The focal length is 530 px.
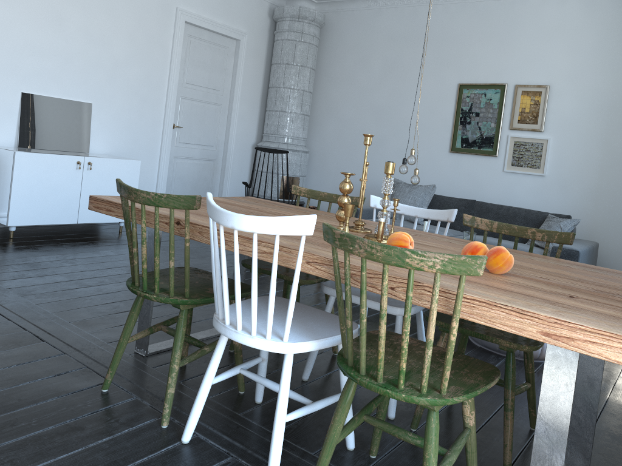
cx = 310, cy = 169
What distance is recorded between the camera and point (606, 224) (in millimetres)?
5313

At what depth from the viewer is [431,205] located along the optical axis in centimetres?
597

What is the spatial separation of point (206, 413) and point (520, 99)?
499 centimetres

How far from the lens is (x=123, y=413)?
193cm

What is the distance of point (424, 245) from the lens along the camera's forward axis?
6.81 feet

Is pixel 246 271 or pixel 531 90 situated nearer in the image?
pixel 246 271

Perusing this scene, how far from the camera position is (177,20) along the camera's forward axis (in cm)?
609

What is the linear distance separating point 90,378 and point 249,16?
18.5ft

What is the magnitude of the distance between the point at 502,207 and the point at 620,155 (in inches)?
48.2

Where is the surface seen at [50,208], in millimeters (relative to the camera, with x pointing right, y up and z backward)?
(-2254, -338, -4621)

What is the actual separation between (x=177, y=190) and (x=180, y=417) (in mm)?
4730

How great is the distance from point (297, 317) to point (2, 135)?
13.3 feet

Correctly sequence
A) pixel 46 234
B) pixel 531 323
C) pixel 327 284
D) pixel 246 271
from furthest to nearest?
pixel 46 234 → pixel 246 271 → pixel 327 284 → pixel 531 323

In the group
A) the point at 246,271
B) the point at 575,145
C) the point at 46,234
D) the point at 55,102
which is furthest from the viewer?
the point at 575,145

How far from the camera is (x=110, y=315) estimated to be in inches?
115

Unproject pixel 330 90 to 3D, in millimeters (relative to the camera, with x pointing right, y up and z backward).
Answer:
(264, 1084, -7369)

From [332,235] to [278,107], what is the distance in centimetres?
573

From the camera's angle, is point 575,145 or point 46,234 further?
point 575,145

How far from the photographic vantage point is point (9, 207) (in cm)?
435

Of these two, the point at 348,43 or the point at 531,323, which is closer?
the point at 531,323

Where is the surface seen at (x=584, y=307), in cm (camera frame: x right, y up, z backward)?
(69, -35, -134)

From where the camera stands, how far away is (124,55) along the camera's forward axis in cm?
564

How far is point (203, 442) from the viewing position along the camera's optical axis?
1.81 metres
